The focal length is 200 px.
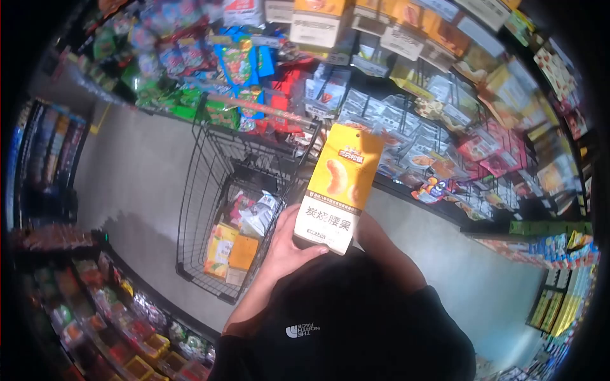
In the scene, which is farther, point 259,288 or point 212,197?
point 212,197

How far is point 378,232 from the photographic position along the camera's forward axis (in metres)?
0.401

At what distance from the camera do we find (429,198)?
44.44 inches

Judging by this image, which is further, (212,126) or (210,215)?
(212,126)

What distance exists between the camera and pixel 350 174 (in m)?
0.360

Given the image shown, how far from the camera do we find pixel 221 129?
1288 millimetres

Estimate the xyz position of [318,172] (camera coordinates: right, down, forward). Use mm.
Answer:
(23, -56, 365)

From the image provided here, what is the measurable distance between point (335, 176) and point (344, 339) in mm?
322

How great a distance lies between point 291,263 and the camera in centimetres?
34.3

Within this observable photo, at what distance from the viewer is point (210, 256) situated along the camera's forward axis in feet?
2.660

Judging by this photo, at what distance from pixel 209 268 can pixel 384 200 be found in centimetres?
128.1

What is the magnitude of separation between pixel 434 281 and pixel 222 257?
1.695 metres

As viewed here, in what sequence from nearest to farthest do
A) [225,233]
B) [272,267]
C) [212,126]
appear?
[272,267] < [225,233] < [212,126]

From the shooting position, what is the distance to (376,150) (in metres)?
0.348

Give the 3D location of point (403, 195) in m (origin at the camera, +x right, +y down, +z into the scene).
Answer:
(0.710, -0.044, 1.304)

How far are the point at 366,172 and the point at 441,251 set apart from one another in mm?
1484

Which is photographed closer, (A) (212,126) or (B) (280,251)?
(B) (280,251)

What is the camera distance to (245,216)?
0.887 meters

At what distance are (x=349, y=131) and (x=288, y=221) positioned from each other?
8.44 inches

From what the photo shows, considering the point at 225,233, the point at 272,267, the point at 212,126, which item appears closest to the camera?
the point at 272,267

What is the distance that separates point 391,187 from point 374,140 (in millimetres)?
1094

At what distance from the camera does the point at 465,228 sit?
4.208 feet

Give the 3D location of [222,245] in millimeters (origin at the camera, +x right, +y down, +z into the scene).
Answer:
(-379, 198, 822)
